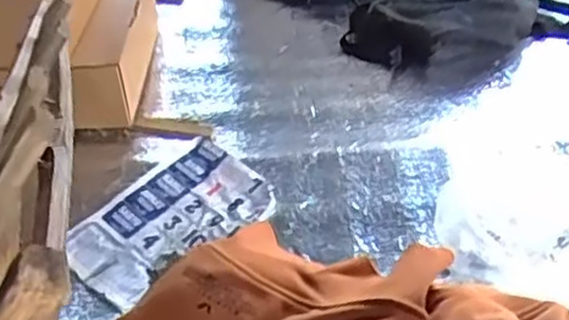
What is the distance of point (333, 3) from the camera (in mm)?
1176

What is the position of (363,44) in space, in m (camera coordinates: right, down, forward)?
(0.118, -0.173, 1.119)

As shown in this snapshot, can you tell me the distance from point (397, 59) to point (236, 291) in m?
0.580

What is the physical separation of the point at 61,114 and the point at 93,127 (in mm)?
670

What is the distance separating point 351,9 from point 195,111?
0.301 metres

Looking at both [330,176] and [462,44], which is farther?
[462,44]

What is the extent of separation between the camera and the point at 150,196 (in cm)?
90.5

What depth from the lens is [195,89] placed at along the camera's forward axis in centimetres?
107.9

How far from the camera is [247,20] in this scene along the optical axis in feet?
3.864

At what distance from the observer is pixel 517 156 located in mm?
922

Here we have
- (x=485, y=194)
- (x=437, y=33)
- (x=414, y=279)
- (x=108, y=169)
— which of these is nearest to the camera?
(x=414, y=279)

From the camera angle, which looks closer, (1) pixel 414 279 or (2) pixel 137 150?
(1) pixel 414 279

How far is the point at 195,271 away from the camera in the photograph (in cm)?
58.8

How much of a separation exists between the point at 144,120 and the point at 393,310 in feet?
1.951

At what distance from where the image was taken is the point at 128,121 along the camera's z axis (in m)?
1.008

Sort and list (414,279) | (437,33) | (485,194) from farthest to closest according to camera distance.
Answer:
(437,33)
(485,194)
(414,279)

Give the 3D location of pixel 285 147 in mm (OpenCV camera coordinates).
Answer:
(1, -17, 971)

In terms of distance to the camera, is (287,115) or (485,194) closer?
(485,194)

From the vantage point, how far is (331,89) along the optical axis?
3.479 feet

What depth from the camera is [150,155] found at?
37.81 inches

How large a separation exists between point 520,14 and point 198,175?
52.9cm

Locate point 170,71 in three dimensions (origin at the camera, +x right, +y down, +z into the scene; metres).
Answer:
(-0.170, -0.131, 1.104)

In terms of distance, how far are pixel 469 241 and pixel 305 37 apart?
1.545 feet
